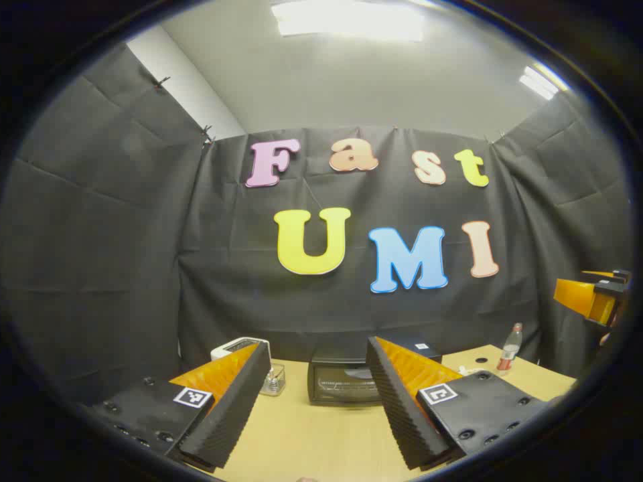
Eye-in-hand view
Is the surface at <278, 114> nearer than 1 metre to the camera or not? (yes/no)
Answer: No
Compared with the surface at <279, 141>, is the surface at <218, 92> closer to the camera? (yes/no)
Answer: No
Does the surface at <258, 221> or the surface at <270, 119> sit farther from the camera?
Answer: The farther one is the surface at <270, 119>.
Is the surface at <195, 216> nearer to the point the photo was taken from than the surface at <271, 100>? (yes/no)
Answer: Yes
Estimate the distance that separates the surface at <271, 100> and the surface at <278, 114>.
Answer: approx 0.26 metres
Between the surface at <218, 92> and the surface at <270, 119>, what's the distance?
Answer: About 0.87 metres.
